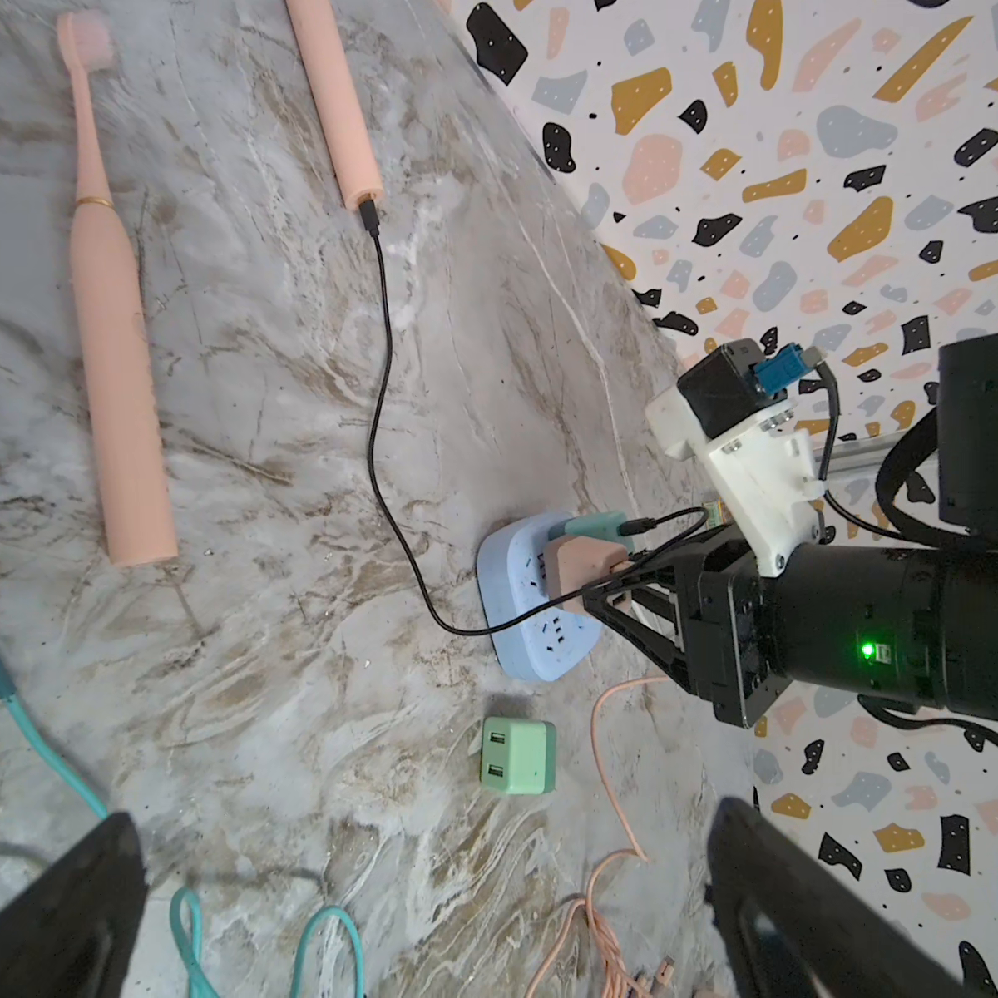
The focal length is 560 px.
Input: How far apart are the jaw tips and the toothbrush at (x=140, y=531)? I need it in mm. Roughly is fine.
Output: ~168 millimetres
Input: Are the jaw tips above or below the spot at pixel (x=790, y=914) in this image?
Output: Above
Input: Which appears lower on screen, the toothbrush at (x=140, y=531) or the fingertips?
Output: The fingertips
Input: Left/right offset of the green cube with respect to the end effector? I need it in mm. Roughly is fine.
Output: Right by 62 millimetres
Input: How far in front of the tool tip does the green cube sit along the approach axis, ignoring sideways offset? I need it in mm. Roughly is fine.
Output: ~184 millimetres
